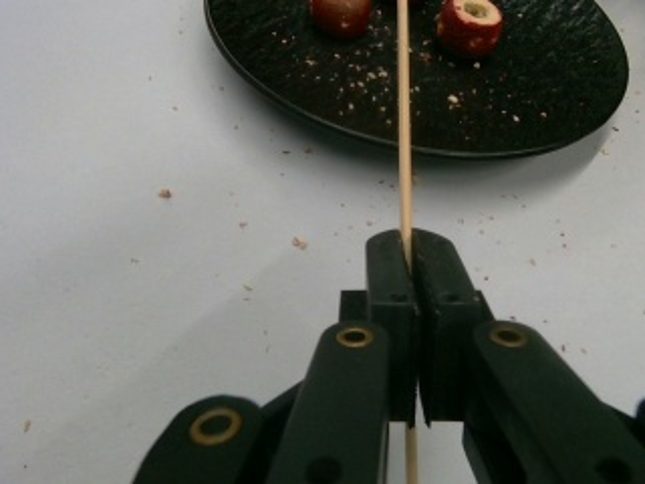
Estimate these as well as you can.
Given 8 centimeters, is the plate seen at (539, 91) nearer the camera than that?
no

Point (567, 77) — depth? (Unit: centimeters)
The camera is 20.3 centimeters from point (567, 77).

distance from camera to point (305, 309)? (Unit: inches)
Roughly 5.8 inches.

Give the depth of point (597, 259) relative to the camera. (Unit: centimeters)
16.3 centimeters from the camera.

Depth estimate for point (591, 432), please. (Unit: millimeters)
Depth: 48 millimeters.

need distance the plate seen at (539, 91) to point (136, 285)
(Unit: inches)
Straight line: 7.5 inches.

